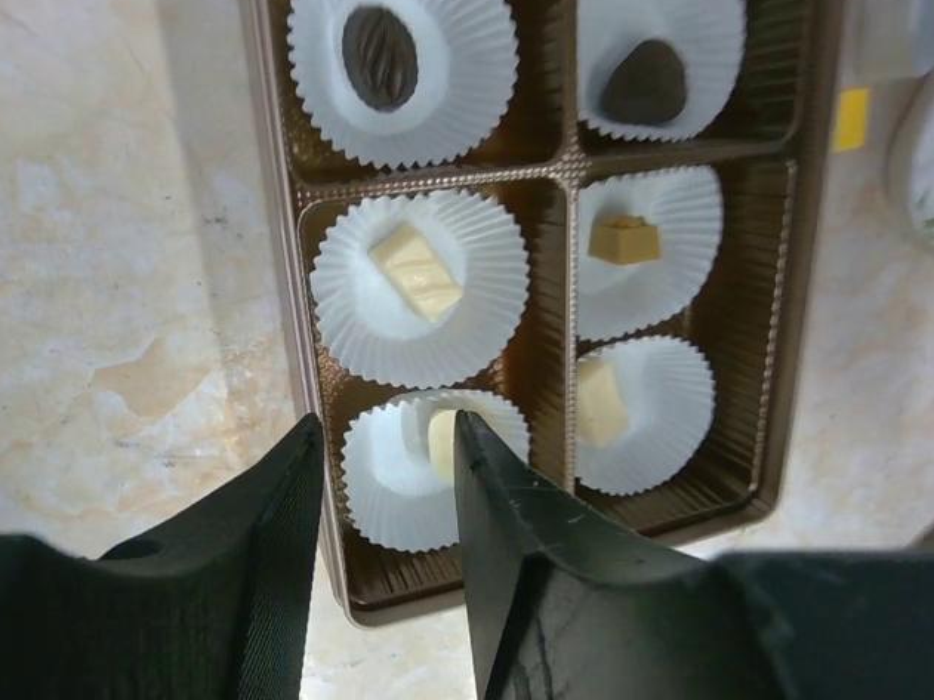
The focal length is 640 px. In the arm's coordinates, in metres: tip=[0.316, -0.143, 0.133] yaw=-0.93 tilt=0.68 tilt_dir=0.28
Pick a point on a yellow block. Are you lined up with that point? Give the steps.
Yellow block: at (856, 96)
Going straight down, the gripper lands at: (320, 339)
Offset right in the picture: about 0.232 m
Offset up in the picture: about 0.094 m
Picture right, in the arm's axes = (cos(yaw), sin(yaw)) = (cos(-0.93), sin(-0.93)) = (0.598, -0.802)
Picture up, in the arm's axes = (-sin(yaw), cos(yaw)) = (0.802, 0.598)
Move = offset right * picture right + offset up * picture up = 0.232 * (0.598, -0.802) + 0.094 * (0.802, 0.598) = (0.214, -0.130) m
Target = tip + move = (0.316, -0.143) + (0.214, -0.130) = (0.530, -0.273) m
Distance to move = sqrt(0.214^2 + (-0.130)^2) = 0.250 m
Lined up (within 0.02 m)? 0.250 >= 0.02, so no
